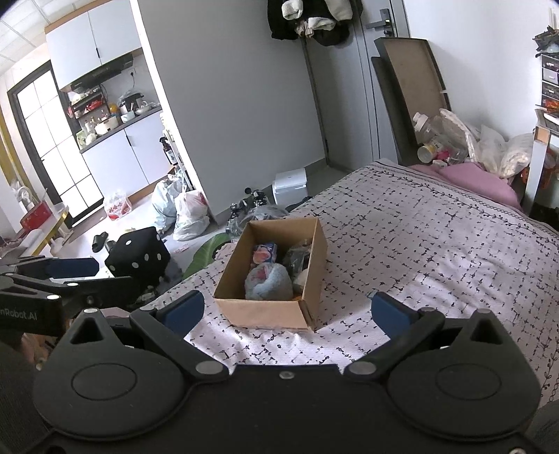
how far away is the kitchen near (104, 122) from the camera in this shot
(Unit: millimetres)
1884 mm

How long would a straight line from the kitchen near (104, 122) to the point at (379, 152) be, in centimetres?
239.9 cm

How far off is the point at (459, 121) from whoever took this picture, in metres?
0.635 m

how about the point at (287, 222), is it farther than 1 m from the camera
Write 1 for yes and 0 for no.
0

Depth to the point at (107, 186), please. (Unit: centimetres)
212.8 cm

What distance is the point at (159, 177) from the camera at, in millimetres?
2401 mm

